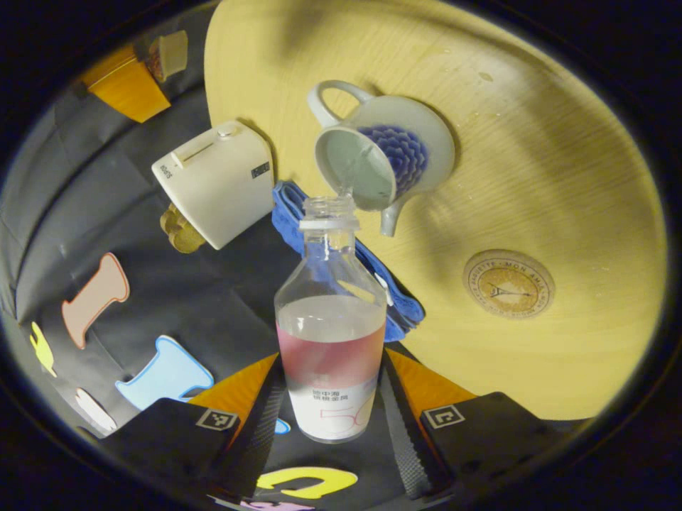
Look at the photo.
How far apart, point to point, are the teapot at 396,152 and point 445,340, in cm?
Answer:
roughly 40.9 centimetres
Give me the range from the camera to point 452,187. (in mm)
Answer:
roughly 173 millimetres
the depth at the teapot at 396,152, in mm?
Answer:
roughly 109 millimetres
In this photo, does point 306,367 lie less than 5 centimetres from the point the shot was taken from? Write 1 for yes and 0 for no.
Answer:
0
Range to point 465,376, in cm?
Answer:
roughly 43.8 centimetres
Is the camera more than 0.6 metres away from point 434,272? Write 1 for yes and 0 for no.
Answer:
0
